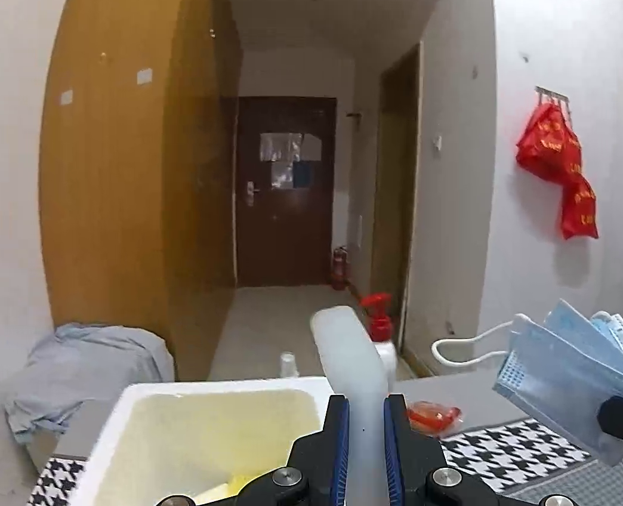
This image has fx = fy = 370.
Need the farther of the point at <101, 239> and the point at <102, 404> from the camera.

point at <101, 239>

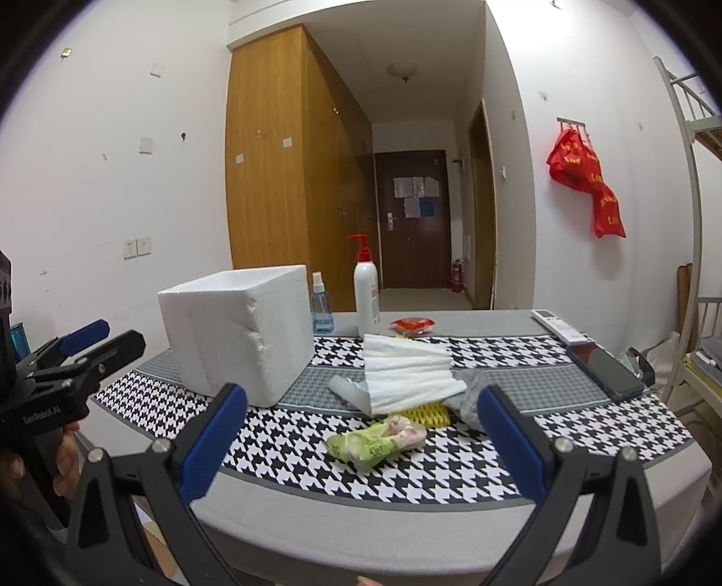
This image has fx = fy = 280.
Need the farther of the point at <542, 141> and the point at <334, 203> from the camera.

point at <334, 203>

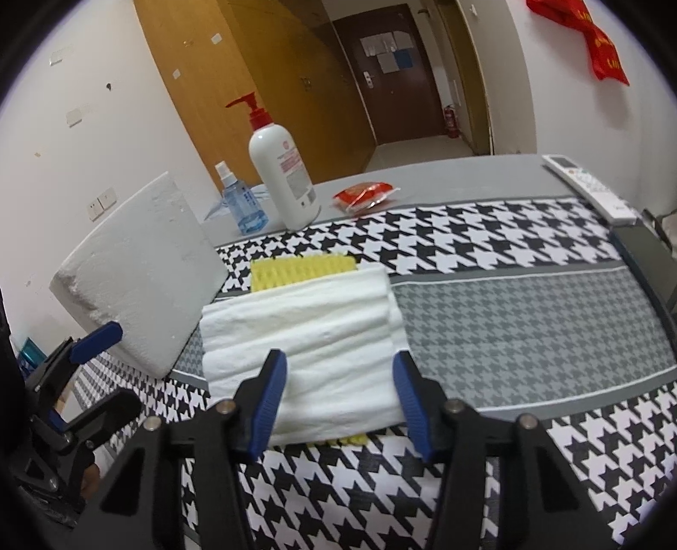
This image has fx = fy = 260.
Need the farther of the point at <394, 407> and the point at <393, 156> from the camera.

point at <393, 156>

